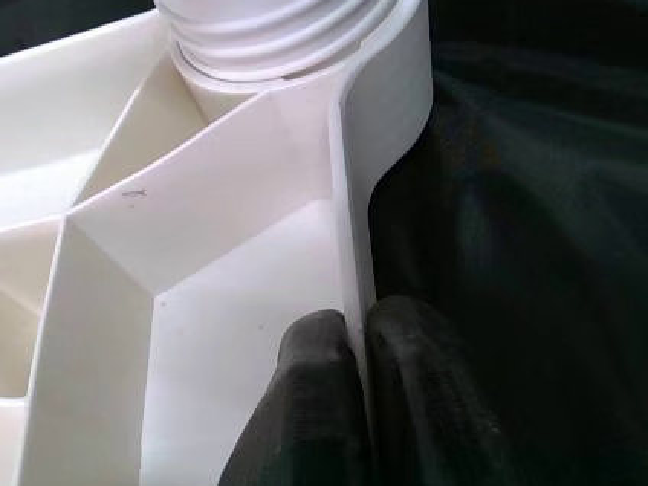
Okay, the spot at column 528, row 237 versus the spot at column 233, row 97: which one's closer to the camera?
Pretty sure it's the spot at column 528, row 237.

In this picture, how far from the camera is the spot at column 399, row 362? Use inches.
Approximately 2.4 inches.

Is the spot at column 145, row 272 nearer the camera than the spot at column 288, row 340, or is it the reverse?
The spot at column 288, row 340 sits closer.

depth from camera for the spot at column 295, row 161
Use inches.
Somewhere near 5.1 inches.

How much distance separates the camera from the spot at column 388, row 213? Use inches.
Depth: 5.2 inches.

